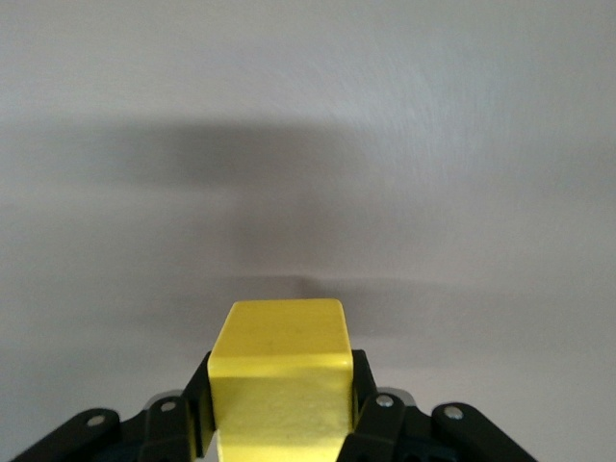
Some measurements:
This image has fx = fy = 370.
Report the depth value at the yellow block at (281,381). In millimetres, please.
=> 128 millimetres.
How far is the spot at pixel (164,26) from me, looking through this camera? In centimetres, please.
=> 16.9 centimetres.
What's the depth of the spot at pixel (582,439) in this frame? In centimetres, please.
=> 23.1 centimetres.
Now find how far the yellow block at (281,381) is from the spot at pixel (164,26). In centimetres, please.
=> 16.2 centimetres.
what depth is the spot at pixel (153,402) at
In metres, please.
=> 0.118 metres.
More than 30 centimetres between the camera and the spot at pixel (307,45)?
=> No.
